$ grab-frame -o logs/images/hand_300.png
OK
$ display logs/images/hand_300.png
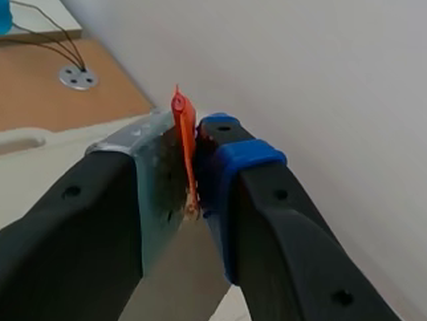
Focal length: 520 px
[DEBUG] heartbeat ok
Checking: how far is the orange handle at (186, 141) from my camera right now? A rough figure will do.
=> 125 millimetres
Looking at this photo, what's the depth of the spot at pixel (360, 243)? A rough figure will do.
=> 703 millimetres
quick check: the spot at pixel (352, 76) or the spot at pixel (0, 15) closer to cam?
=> The spot at pixel (352, 76)
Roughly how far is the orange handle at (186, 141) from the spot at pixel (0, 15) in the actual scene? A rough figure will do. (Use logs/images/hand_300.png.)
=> 975 millimetres
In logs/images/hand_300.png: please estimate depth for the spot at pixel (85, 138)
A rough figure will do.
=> 559 millimetres
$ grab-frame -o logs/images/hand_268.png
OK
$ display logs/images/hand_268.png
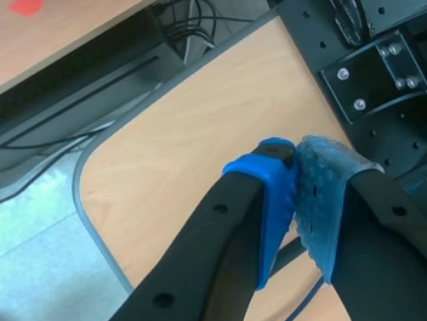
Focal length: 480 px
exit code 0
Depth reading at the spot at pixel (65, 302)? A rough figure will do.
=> 1207 millimetres
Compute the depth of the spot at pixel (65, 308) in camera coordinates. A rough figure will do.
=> 1209 millimetres
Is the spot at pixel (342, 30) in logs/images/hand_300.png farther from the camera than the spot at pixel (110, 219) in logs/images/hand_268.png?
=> Yes
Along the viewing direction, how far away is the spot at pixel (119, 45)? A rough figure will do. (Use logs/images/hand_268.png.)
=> 588 millimetres
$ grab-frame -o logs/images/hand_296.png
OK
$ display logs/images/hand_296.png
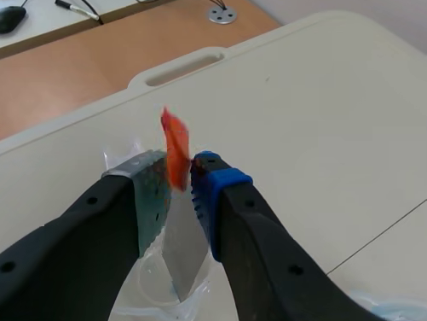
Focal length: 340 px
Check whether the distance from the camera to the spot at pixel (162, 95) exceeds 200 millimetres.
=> Yes
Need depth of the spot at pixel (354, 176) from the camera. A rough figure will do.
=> 311 millimetres
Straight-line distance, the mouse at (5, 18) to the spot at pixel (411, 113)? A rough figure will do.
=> 827 millimetres
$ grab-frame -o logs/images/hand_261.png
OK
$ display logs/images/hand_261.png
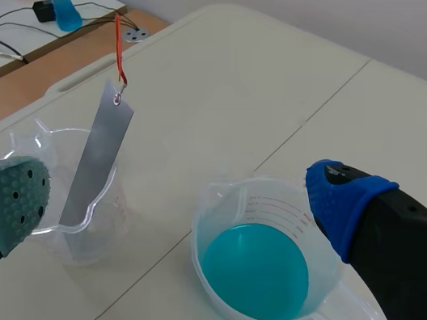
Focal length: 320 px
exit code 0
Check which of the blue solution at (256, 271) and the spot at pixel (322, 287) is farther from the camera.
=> The blue solution at (256, 271)
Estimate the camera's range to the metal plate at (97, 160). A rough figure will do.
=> 221 millimetres
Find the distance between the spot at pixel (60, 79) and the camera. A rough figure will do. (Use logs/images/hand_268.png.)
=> 593 millimetres
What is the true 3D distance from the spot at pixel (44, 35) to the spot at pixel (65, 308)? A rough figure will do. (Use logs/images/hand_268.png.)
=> 932 millimetres
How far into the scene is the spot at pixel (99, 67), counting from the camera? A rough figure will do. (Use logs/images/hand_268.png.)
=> 601 millimetres
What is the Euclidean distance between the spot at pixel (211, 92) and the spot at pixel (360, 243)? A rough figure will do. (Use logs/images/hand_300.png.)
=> 342 millimetres
